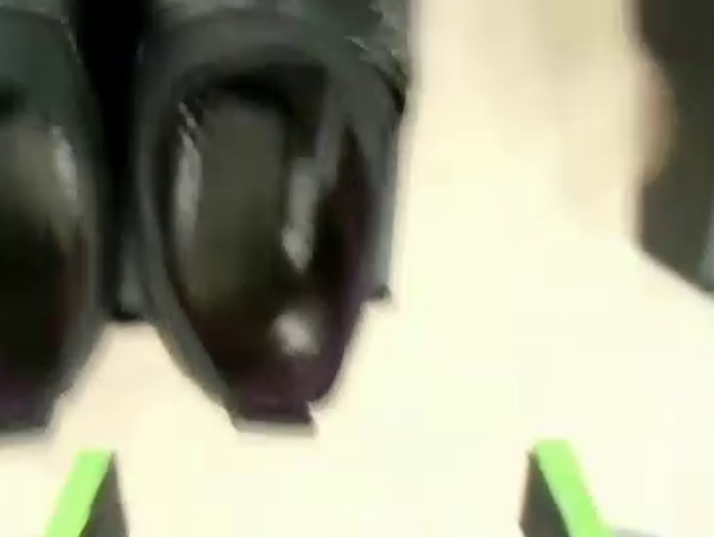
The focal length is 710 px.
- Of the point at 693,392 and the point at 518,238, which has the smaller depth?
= point at 518,238
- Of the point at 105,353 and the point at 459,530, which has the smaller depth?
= point at 105,353
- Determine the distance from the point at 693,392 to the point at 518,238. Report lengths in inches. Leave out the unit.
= 7.2
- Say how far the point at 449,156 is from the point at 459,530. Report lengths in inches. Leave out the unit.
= 8.7
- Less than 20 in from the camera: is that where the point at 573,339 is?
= yes
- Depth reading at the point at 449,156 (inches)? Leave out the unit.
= 14.0
